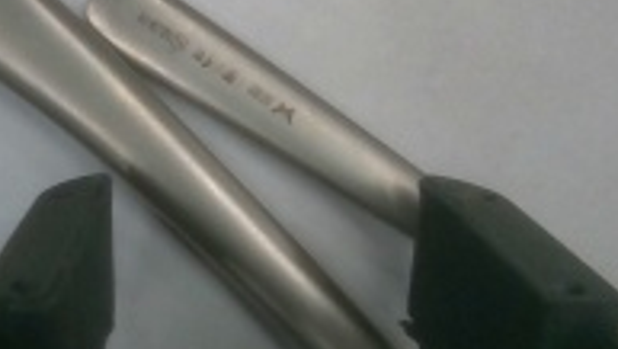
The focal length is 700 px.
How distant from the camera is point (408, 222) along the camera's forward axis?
10.2 centimetres

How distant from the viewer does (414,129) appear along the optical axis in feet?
0.402

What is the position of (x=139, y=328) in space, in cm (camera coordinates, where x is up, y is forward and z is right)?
(-2.4, 10.5, -2.6)

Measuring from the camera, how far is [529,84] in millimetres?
126

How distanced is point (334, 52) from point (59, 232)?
0.060m

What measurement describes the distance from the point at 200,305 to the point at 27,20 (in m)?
0.056

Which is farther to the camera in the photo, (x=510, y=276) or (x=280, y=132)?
(x=280, y=132)

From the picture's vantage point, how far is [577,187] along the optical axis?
0.126m

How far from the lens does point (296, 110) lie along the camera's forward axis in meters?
0.118

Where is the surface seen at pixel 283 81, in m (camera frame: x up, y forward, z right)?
(0.016, 0.118, -0.005)

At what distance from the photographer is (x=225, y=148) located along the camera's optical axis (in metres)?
0.119

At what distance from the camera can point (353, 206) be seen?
0.109 meters

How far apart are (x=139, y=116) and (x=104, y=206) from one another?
26 mm

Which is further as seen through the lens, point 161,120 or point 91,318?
point 161,120

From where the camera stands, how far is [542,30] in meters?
0.126

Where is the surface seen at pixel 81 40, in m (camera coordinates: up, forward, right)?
(0.023, 0.112, -0.038)

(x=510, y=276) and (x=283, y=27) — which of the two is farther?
(x=283, y=27)

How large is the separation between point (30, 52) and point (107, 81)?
14 mm

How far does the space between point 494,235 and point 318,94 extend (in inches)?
1.83

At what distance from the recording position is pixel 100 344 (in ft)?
0.280
